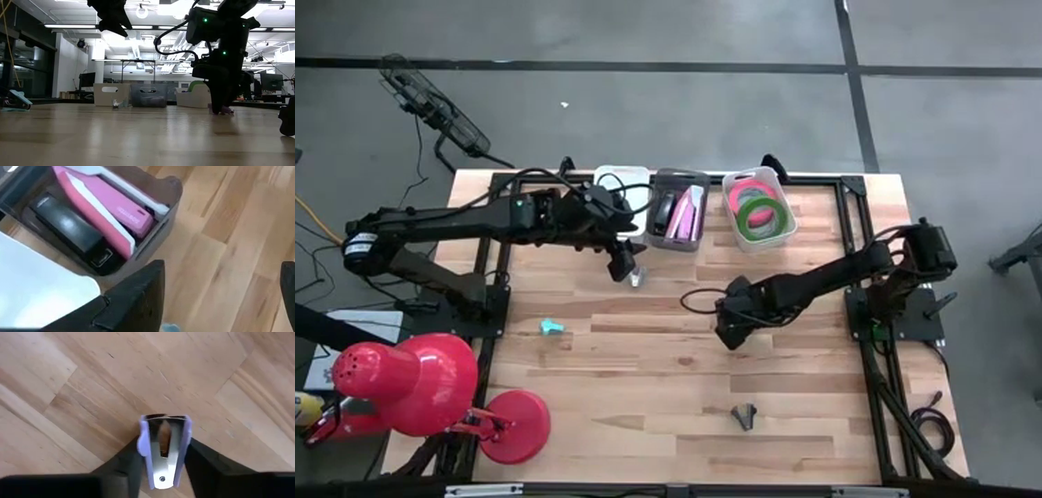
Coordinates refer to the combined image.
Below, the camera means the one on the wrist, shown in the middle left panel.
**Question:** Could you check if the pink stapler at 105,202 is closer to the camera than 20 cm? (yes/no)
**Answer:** No.

